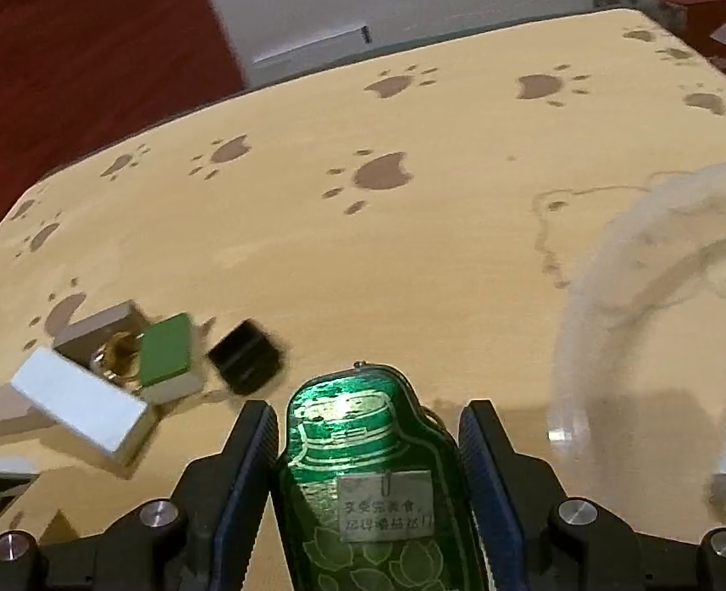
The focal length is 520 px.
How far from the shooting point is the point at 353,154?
35.5 centimetres

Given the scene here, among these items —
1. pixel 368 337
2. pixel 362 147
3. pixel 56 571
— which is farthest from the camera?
pixel 362 147

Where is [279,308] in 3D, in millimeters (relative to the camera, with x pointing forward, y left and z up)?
(268, 43, -7)

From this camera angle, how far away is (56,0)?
2.399ft

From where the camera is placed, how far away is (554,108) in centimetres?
32.6

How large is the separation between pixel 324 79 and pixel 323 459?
0.451m

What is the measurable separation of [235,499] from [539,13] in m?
1.787

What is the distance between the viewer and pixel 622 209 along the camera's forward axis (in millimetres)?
241

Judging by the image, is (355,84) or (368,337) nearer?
(368,337)

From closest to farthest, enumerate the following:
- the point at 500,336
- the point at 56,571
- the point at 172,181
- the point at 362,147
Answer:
the point at 56,571
the point at 500,336
the point at 362,147
the point at 172,181

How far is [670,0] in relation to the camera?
3.198 feet

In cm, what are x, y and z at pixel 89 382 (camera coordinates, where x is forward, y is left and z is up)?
(23.6, 13.8, -4.5)

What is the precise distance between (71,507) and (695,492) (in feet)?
0.869

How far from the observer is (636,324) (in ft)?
0.634

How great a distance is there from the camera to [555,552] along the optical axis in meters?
0.072

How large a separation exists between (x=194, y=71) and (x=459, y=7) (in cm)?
86.3

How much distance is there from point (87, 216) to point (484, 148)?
361 millimetres

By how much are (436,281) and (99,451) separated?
0.623ft

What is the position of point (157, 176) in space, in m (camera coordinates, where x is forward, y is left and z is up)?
(0.445, 0.188, 0.107)

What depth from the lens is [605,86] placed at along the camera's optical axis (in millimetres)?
330

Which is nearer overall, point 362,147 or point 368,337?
point 368,337

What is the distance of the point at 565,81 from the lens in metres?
0.348
